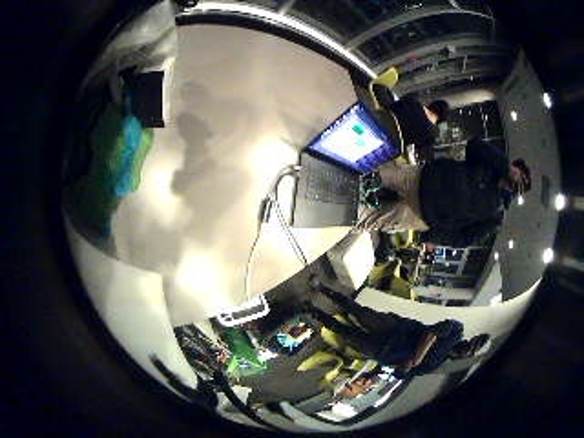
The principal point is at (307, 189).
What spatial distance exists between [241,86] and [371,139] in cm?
45.1

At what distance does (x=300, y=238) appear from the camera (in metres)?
0.434

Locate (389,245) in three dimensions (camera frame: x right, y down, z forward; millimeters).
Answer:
(1479, 1159, 2156)

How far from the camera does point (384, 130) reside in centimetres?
39.6

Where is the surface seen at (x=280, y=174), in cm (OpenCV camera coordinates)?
(-8.9, -2.6, 40.5)

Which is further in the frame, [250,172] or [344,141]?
[344,141]

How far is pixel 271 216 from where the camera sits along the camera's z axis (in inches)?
14.76

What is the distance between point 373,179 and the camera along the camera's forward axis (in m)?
0.686

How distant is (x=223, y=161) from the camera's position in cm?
30.3

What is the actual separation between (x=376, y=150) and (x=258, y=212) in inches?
18.63

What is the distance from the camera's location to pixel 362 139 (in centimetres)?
42.7

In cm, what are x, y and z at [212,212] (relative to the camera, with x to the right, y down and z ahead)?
(-23.1, 7.1, 27.8)

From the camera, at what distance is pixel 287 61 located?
437 millimetres

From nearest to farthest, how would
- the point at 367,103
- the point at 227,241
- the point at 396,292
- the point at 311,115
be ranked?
the point at 227,241 < the point at 311,115 < the point at 396,292 < the point at 367,103

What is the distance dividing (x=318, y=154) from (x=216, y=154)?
32.0 cm

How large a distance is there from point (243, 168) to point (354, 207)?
0.506 meters

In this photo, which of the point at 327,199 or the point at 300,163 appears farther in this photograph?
the point at 327,199

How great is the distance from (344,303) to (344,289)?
2.703 ft

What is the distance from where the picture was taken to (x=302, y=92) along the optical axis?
0.478 meters

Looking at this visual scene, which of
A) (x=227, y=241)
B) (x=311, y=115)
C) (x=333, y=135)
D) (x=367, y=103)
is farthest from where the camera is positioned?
(x=367, y=103)

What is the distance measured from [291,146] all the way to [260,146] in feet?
0.348

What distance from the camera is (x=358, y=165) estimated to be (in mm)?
575

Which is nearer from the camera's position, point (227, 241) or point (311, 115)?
point (227, 241)
